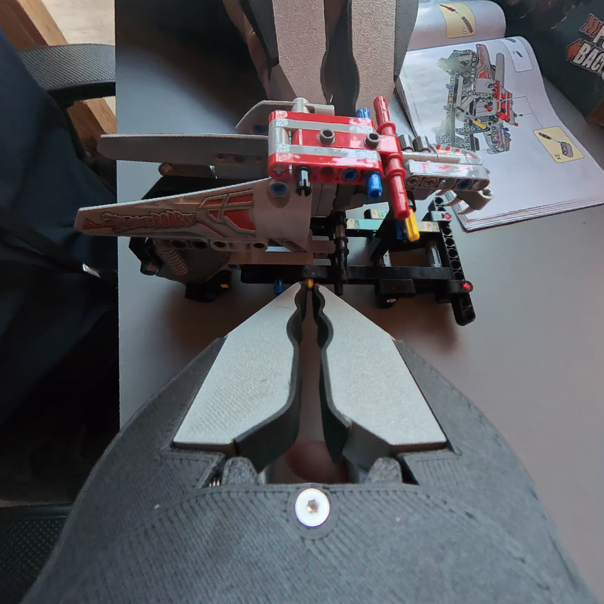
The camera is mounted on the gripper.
Work out how far the model @ (324, 147) is from the camera's viewpoint. Use m. Answer: around 0.099 m
Quick one: the dark box @ (576, 30) or the spot at (191, 388), which is farther out from the camera? Answer: the dark box @ (576, 30)
The spot at (170, 44) vs the spot at (310, 342), which is nearer the lens? Answer: the spot at (310, 342)
How far is it from the model @ (324, 147) over to the dark box @ (576, 30), in m? Answer: around 0.302 m
How far away does the spot at (291, 318) sit from the point where this was shot, in m? Answer: around 0.106 m
Along the viewing direction, how far away is the spot at (342, 51), in m? Answer: around 0.150 m
The spot at (407, 4) is how far from the camera, in m? Answer: around 0.147 m
What is the Euclidean distance between the spot at (342, 51) and the spot at (310, 342), in m? Answer: around 0.153 m
